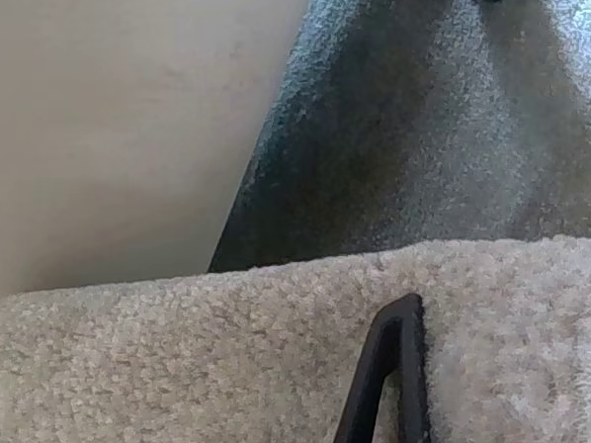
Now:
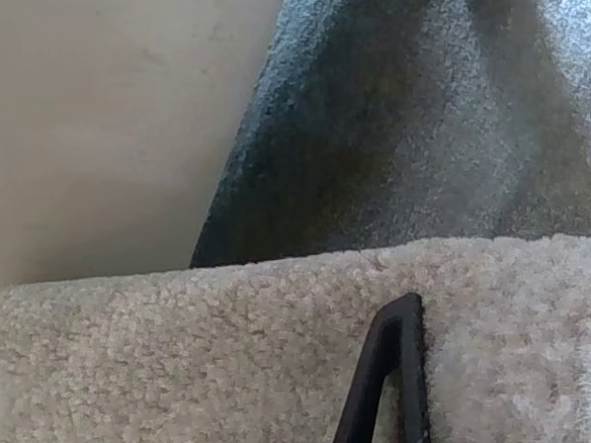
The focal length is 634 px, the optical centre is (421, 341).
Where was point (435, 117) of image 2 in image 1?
[448, 128]
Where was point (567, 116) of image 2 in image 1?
[581, 127]
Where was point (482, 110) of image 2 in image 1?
[495, 121]
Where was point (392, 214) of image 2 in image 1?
[404, 223]
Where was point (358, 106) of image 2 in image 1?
[370, 116]
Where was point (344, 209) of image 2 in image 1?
[356, 218]
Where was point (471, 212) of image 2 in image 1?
[484, 221]
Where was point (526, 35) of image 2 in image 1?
[539, 47]
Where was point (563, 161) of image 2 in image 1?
[577, 173]
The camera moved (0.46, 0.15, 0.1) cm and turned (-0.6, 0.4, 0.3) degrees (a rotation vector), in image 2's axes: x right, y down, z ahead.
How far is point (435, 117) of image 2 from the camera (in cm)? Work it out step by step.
Match in image 1: (448, 128)
Lens distortion: small
Without the rotation = (448, 128) rotated by (0.6, -0.4, -0.3) degrees = (443, 121)
Disparity in x = 443 − 435 = 8 px, too small to triangulate
Depth by eye ≈ 39.3 cm
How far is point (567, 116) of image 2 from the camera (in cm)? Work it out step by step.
Match in image 1: (581, 127)
Lens distortion: small
Without the rotation = (581, 127) rotated by (0.6, -0.4, -0.3) degrees = (576, 119)
Disparity in x = 576 − 567 = 9 px, too small to triangulate
Depth by eye ≈ 33.6 cm
